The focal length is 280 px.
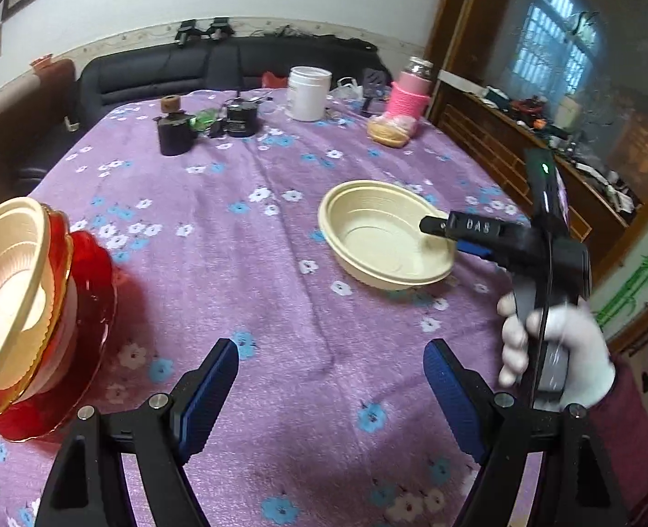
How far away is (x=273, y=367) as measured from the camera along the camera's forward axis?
0.648 ft

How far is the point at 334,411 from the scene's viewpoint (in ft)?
0.605

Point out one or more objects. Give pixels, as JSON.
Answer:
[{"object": "barred window", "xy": [549, 43]}]

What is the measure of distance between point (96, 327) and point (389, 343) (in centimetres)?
23.2

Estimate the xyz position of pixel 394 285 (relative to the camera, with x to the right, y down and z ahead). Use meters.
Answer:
(0.060, 0.018, 0.233)

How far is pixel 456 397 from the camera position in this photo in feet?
0.260

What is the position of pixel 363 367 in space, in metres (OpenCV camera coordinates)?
(0.031, 0.082, 0.211)

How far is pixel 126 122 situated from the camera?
445 millimetres

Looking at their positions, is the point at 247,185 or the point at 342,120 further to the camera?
the point at 342,120

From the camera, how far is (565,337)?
0.138 metres

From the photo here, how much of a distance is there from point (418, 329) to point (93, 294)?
0.274 m

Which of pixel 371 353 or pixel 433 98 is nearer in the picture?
pixel 371 353

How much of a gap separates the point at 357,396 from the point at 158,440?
6.45 inches

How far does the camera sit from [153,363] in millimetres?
179

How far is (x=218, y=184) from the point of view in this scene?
337mm

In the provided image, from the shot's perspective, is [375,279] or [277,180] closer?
[375,279]

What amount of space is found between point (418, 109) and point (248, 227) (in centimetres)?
45.0

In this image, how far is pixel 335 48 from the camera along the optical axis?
1.241 metres
